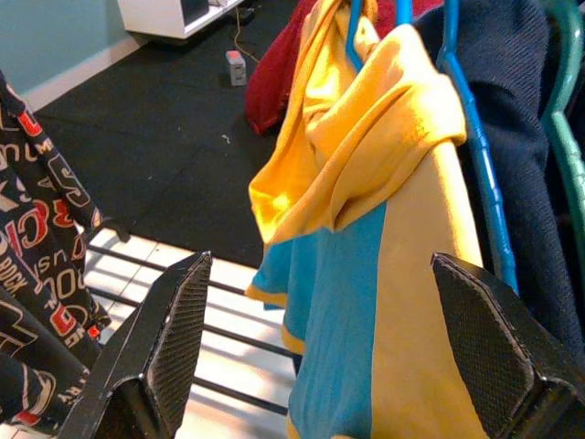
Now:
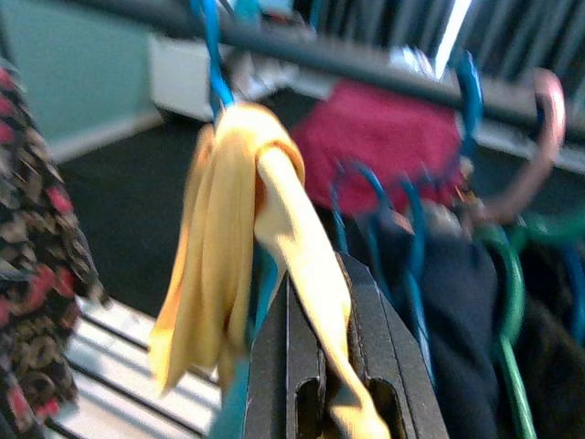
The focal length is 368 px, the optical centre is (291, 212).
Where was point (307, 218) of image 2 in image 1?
moved
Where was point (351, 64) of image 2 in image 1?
out of view
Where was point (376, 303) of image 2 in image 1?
on the gripper
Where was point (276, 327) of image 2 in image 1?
on the gripper
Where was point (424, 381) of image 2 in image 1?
on the gripper
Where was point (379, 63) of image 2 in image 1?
out of view
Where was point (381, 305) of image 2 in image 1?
on the gripper
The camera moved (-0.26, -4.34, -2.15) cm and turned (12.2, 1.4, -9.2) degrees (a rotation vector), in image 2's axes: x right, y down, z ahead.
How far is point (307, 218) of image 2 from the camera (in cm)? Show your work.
Same point in image 1: it moved, so can't triangulate
Estimated depth ≈ 9.3 cm
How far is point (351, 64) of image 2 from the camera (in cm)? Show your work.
Same point in image 1: out of view, so can't triangulate
Estimated depth ≈ 19.4 cm
